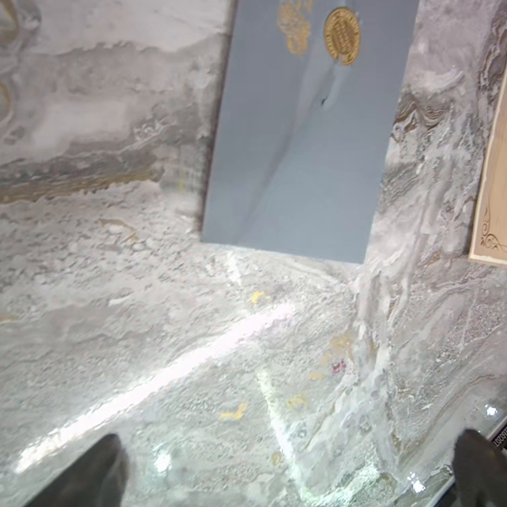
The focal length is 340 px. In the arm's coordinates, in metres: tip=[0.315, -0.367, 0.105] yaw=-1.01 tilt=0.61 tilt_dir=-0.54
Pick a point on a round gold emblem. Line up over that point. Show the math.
Round gold emblem: pixel (340, 34)
Going straight down, the gripper lands at: (196, 331)
Error right in the picture: about 0.086 m
Error up in the picture: about 0.140 m
Picture right, in the arm's axes = (cos(yaw), sin(yaw)) = (cos(-1.01), sin(-1.01)) = (0.532, -0.847)
Picture up, in the arm's axes = (-sin(yaw), cos(yaw)) = (0.847, 0.532)
Move = error right * picture right + error up * picture up = 0.086 * (0.532, -0.847) + 0.140 * (0.847, 0.532) = (0.164, 0.002) m
Goal = tip + move = (0.315, -0.367) + (0.164, 0.002) = (0.479, -0.365) m
Distance to move = sqrt(0.164^2 + 0.002^2) = 0.164 m
Lined up before the move (within 0.02 m)? 0.164 >= 0.02, so no
